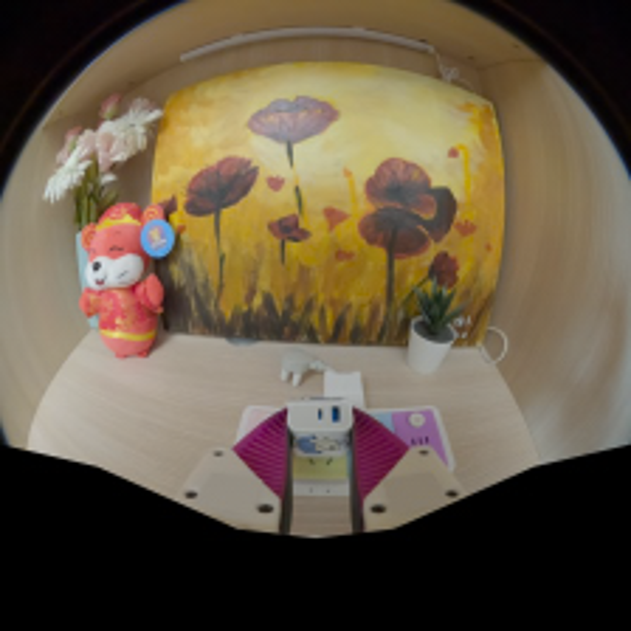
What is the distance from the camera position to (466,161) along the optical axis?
0.222 meters

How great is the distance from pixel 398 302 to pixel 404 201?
126mm

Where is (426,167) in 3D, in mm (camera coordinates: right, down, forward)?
(132, -176, 234)

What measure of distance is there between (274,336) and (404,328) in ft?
0.571

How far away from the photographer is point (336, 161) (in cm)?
24.2

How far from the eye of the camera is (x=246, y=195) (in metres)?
0.263

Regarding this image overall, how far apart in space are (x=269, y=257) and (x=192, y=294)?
125 millimetres

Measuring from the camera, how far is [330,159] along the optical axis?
24.1 centimetres

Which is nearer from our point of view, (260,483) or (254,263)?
(260,483)

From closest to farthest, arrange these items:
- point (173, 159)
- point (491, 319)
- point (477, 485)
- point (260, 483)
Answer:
point (260, 483) → point (477, 485) → point (173, 159) → point (491, 319)

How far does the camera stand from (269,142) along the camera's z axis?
236mm

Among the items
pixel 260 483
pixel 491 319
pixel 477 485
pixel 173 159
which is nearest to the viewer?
pixel 260 483

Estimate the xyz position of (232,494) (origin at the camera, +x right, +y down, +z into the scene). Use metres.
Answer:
(-0.031, 0.066, 0.068)

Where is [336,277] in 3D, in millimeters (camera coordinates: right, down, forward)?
(25, -45, 293)

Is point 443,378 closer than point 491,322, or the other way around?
point 443,378

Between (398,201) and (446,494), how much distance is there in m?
0.280

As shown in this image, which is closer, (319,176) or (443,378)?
(319,176)

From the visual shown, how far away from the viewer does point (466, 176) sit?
0.230 m

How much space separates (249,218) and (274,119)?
0.436ft

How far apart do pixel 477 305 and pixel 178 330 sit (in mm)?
446

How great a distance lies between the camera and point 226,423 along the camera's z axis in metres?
0.228

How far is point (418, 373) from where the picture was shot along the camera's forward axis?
0.288 m

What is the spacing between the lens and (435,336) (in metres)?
0.281
